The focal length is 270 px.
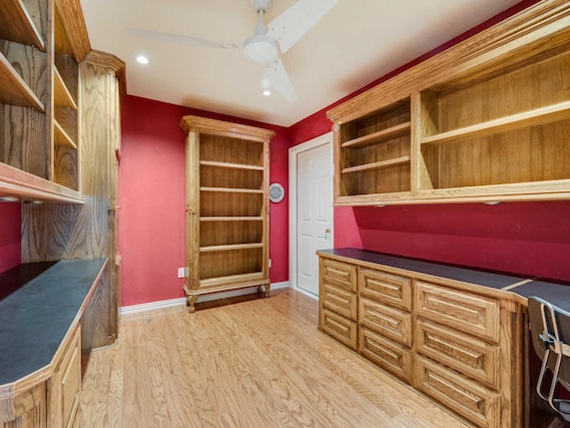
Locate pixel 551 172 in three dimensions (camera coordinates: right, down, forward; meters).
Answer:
(1.61, -0.25, 1.68)

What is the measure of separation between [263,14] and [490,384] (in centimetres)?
263

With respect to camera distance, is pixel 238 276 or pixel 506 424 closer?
pixel 506 424

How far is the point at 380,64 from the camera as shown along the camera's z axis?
2.55m

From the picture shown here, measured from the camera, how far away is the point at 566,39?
156 centimetres

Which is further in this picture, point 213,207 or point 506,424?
point 213,207

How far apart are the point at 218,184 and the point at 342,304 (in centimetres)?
229

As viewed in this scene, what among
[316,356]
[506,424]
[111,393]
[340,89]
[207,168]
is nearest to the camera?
[506,424]

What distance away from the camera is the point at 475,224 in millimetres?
2088

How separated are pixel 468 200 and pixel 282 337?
1.96 metres

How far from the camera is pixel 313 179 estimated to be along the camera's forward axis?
3903 mm

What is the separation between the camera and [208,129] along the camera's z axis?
329 cm

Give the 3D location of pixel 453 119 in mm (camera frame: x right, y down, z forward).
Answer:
(1320, -742, 2160)

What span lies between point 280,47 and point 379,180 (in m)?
1.60

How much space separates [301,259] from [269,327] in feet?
4.83

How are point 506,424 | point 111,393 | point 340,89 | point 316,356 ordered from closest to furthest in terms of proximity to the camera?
point 506,424 → point 111,393 → point 316,356 → point 340,89

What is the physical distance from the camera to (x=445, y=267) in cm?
205

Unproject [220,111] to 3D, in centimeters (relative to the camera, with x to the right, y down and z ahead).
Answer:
(-89, -140, 364)

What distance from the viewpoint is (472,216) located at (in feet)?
6.91

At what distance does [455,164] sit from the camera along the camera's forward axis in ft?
7.11

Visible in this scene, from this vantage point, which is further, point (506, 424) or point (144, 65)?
point (144, 65)

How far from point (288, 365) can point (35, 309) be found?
1724 mm

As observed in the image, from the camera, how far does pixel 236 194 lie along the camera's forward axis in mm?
3851
